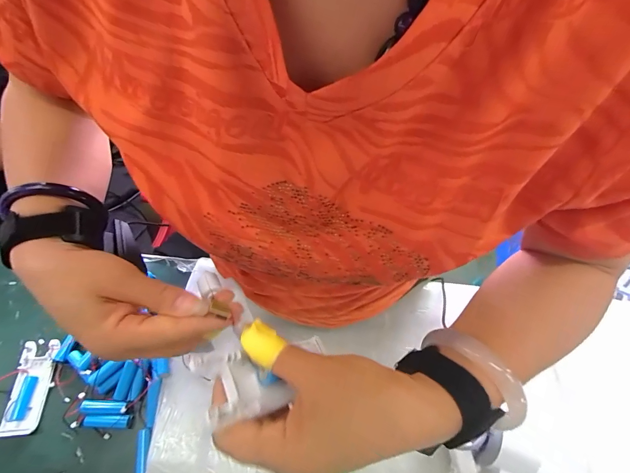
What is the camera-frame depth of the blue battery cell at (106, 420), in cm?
38.5
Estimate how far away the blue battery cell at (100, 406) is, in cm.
38.3
